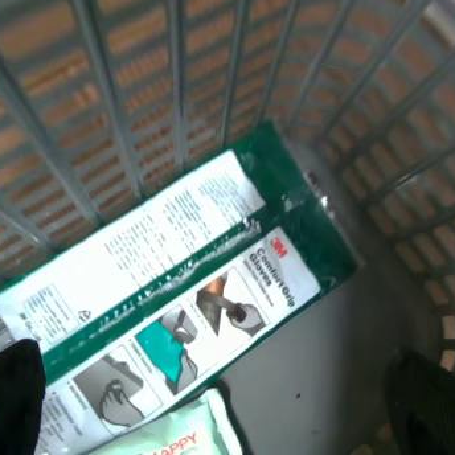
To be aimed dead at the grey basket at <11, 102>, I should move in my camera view up.
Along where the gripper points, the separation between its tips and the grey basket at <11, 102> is 84mm.
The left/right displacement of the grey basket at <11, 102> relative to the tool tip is 73mm left.
